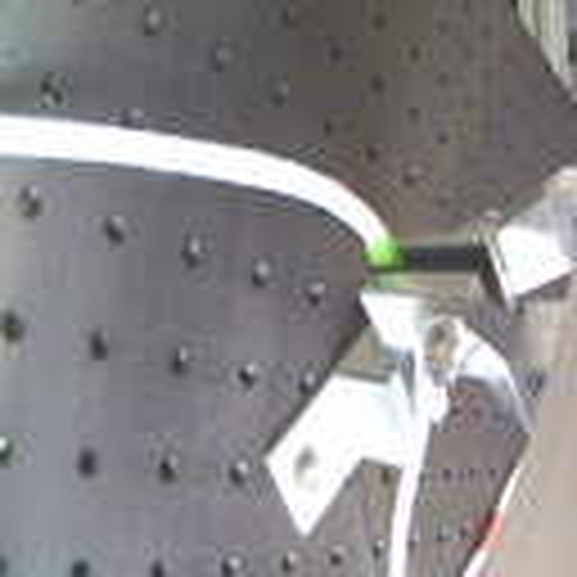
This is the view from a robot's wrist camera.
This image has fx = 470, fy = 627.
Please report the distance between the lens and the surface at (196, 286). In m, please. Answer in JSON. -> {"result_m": 0.141}
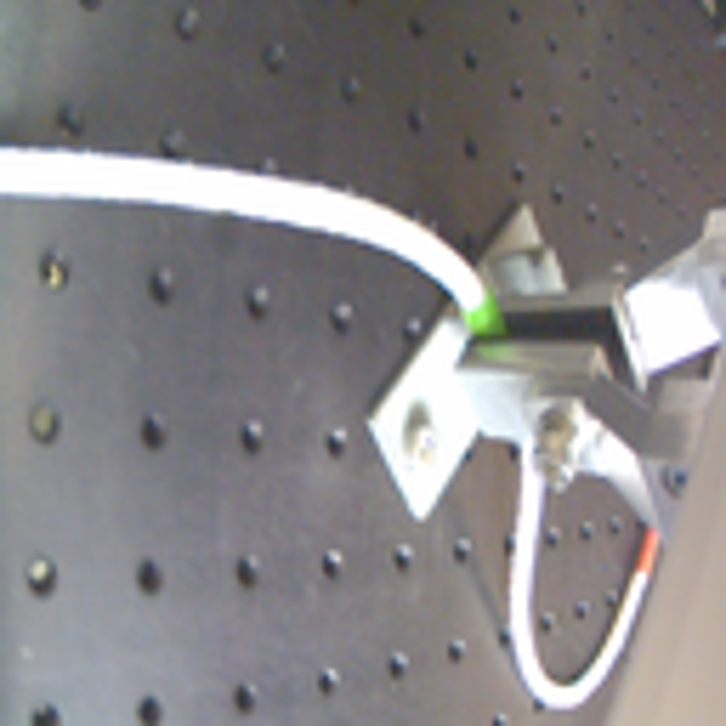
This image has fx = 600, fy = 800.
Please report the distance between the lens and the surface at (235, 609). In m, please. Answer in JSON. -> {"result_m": 0.136}
